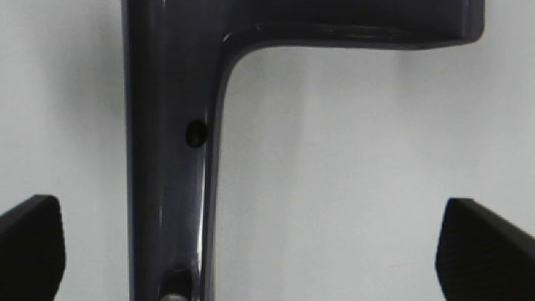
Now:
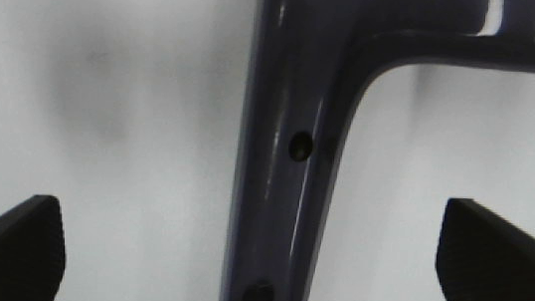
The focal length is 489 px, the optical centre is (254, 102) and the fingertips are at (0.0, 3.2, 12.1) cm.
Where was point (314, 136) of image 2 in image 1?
[206, 123]
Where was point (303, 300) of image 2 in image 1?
[210, 282]
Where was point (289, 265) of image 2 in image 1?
[200, 249]
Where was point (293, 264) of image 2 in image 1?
[203, 248]
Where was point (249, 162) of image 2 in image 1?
[134, 152]
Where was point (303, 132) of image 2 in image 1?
[197, 120]
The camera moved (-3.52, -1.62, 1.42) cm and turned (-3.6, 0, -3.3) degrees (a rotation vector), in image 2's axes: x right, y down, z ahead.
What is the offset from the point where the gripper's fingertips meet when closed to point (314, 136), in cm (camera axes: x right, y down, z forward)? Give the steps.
In image 1: (206, 123)
Lens distortion: small
Corrected for the turn = (206, 123) rotated by (3.6, 0, 3.3) degrees = (206, 89)
Disparity in x = 206 - 314 = -108 px
Pixels from centre = 206 - 254 = -48 px
Depth = (focal length * move right - pixels from centre * move ahead) / disparity = (489 * (-3.52) - (-48) * 1.42) / (-108) = (-1721.28 - (-68.16)) / (-108) = -1653.12 / (-108) = 15.3 cm
Right of the camera = (x - centre x) * depth / focal length = (314 - 254) * 15.3 / 489 = 1.9 cm
Down from the camera = (y - centre y) * depth / focal length = (136 - 102) * 15.3 / 489 = 1.1 cm
From the fingertips = (right, down, depth) - fingertips = (1.9, 1.1, 15.3) - (0.0, 3.2, 12.1) = (1.9, -2.1, 3.2) cm
Is that point where the fingertips would close? no
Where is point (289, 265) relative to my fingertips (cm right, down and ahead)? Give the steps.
In image 1: (200, 249)
Lens distortion: small
Corrected for the turn = (200, 249) rotated by (3.6, 0, 3.3) degrees = (194, 213)
Disparity in x = 194 - 289 = -95 px
Pixels from centre = 194 - 254 = -60 px
Depth = (focal length * move right - pixels from centre * move ahead) / disparity = (489 * (-3.52) - (-60) * 1.42) / (-95) = (-1721.28 - (-85.2)) / (-95) = -1636.08 / (-95) = 17.2 cm
Right of the camera = (x - centre x) * depth / focal length = (289 - 254) * 17.2 / 489 = 1.2 cm
Down from the camera = (y - centre y) * depth / focal length = (265 - 102) * 17.2 / 489 = 5.7 cm
From the fingertips = (right, down, depth) - fingertips = (1.2, 5.7, 17.2) - (0.0, 3.2, 12.1) = (1.2, 2.5, 5.1) cm
Is that point where the fingertips would close? no
